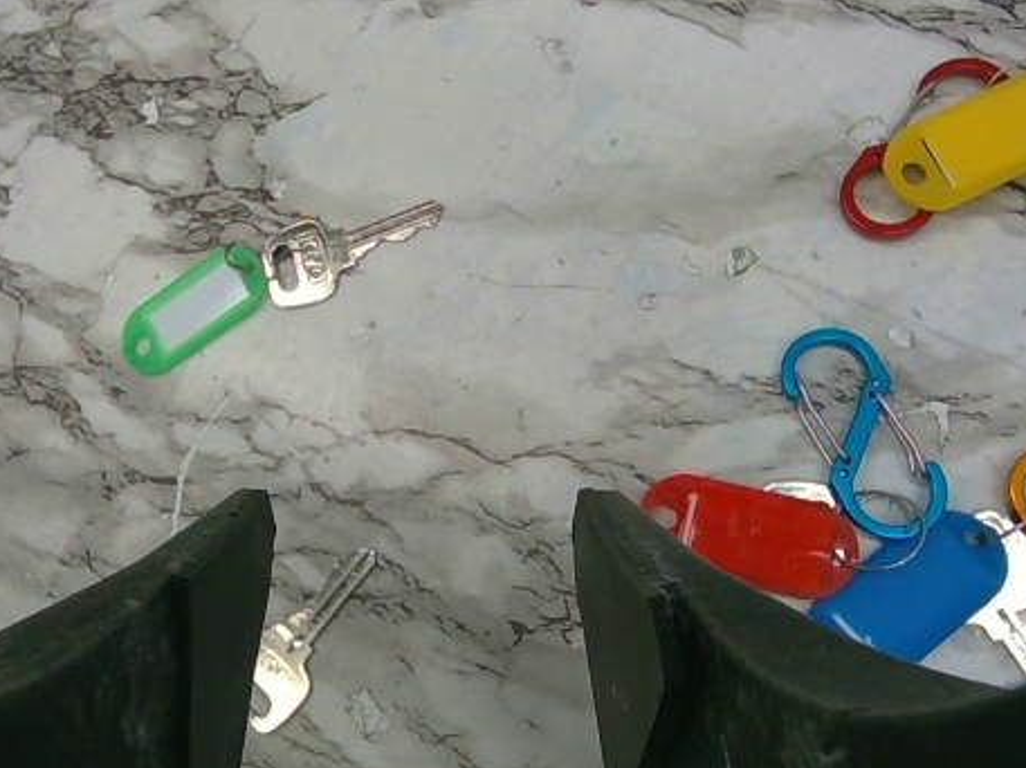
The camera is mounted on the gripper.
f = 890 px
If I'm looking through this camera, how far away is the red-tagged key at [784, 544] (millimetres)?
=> The depth is 195 millimetres.
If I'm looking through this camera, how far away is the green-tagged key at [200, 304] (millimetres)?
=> The depth is 252 millimetres.
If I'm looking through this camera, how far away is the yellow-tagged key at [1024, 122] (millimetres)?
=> The depth is 201 millimetres.
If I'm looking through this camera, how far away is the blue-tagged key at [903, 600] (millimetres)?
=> The depth is 189 millimetres.
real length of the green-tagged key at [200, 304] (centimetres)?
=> About 4.9 centimetres, I think.
